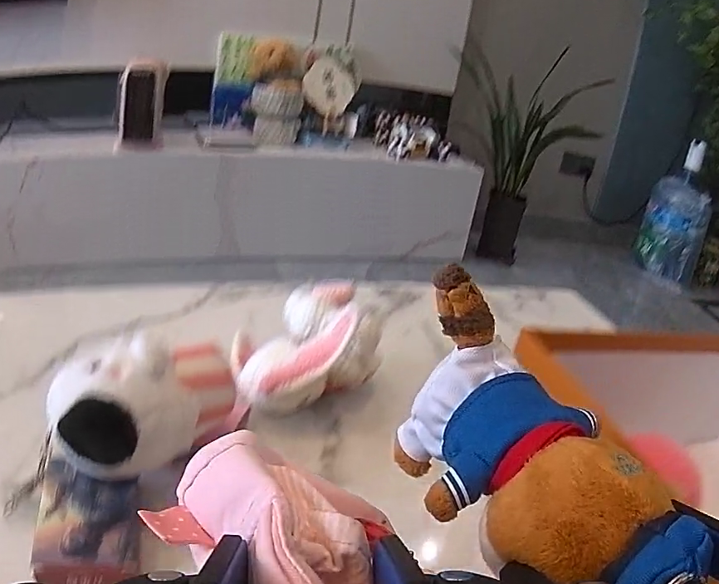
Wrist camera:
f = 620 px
Question: If you stretched a string from the spot at pixel (460, 44) straight to the spot at pixel (497, 90), how long would it be, in feet? Leave out the unit.
Answer: 0.7

Question: How much farther into the scene does the spot at pixel (41, 330) lie than the spot at pixel (65, 517), in feet? Leave out the unit.
Answer: 0.7

Question: In the actual world, the spot at pixel (158, 2) is how far from the spot at pixel (65, 517), in feet? Leave out the unit.
Answer: 5.2

Question: How far is the spot at pixel (555, 208) from me, looking through this camera, in feet? Leave out the unit.
Answer: 7.7

Question: From where this photo was taken, how far away is the spot at pixel (497, 90), in feet? Leave out the unit.
Answer: 6.5

